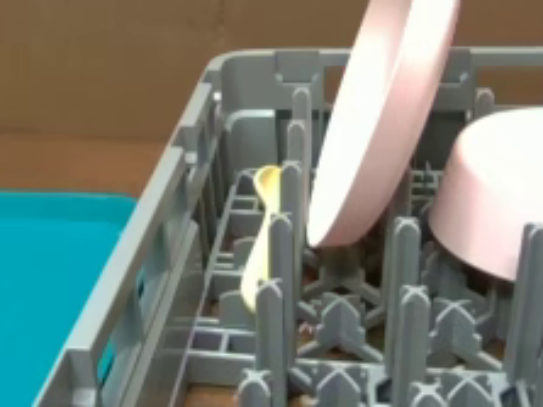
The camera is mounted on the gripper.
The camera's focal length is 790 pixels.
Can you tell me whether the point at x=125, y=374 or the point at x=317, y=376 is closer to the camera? the point at x=125, y=374
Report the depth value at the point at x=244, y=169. 54.9cm
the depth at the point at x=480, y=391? 34.6cm
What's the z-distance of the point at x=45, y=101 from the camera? 66.8cm
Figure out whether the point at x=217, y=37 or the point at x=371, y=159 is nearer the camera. the point at x=371, y=159
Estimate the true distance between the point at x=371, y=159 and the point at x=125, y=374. 14.0cm
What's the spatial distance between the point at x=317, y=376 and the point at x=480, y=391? 7.0cm
